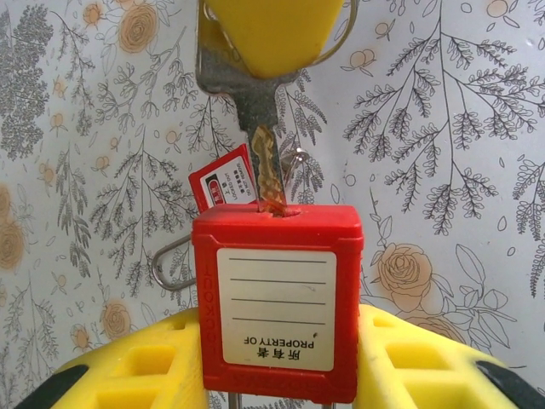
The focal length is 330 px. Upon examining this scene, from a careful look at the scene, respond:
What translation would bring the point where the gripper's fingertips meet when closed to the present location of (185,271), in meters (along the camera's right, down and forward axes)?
(-0.062, 0.010, 0.126)

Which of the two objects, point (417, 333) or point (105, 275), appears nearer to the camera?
point (417, 333)

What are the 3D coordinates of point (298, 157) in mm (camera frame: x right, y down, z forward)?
(14, -28, 196)

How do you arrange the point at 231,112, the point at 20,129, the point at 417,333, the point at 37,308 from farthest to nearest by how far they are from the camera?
the point at 20,129 → the point at 37,308 → the point at 231,112 → the point at 417,333

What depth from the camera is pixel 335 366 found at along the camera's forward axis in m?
0.073

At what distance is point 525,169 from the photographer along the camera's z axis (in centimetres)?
15.4

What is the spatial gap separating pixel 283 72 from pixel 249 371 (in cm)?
6.2

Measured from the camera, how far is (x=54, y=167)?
0.277m

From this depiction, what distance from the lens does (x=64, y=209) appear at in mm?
268

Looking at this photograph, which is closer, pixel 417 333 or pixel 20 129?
pixel 417 333

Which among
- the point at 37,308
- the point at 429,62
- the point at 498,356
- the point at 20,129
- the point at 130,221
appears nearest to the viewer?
the point at 498,356

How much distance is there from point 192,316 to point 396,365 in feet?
0.160

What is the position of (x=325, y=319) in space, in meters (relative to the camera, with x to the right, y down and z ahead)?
(0.011, 0.026, 0.074)

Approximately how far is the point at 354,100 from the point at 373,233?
0.246 ft

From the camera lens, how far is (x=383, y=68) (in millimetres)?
182

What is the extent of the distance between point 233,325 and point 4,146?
1.126 feet

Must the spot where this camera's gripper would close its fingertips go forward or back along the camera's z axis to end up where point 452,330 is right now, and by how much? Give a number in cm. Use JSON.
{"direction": "forward", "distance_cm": 6.6}

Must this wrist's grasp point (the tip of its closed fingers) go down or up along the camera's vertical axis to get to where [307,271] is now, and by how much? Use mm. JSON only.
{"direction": "up", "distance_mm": 20}

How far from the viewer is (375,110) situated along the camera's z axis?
18.2 centimetres

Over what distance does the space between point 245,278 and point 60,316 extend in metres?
0.258

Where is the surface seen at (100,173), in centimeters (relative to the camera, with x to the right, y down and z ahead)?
(-13.5, -2.5, 25.6)

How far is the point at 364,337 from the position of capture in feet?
0.239

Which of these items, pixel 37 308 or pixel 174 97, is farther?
pixel 37 308

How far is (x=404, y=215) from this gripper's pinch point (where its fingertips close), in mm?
106

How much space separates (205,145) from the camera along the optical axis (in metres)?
0.222

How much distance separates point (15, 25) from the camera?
31.4 cm

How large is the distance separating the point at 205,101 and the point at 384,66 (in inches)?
4.55
